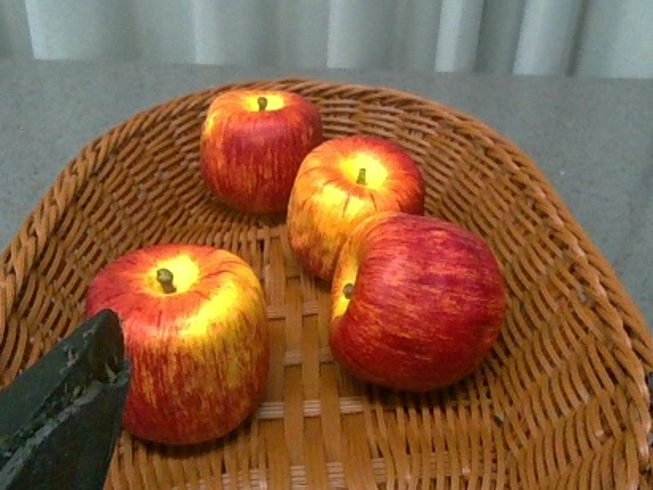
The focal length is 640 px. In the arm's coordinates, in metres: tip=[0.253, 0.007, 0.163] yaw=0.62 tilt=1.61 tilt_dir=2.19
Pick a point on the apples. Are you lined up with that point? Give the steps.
Apples: pixel (417, 298)
Spot straight below the gripper: below the image
Offset right in the image ≈ 0.029 m
Offset up in the image ≈ 0.104 m
Image right, in the arm's axes = (cos(yaw), sin(yaw)) = (cos(0.62), sin(0.62)) = (0.814, 0.581)
Image up, in the arm's axes = (-sin(yaw), cos(yaw)) = (-0.581, 0.814)
Move = offset right * image right + offset up * image up = 0.029 * (0.814, 0.581) + 0.104 * (-0.581, 0.814) = (-0.037, 0.102) m
New position = tip + move = (0.253, 0.007) + (-0.037, 0.102) = (0.216, 0.109) m
Length of the move = sqrt((-0.037)^2 + 0.102^2) = 0.109 m
Lined up (within 0.02 m)? 0.109 >= 0.02, so no
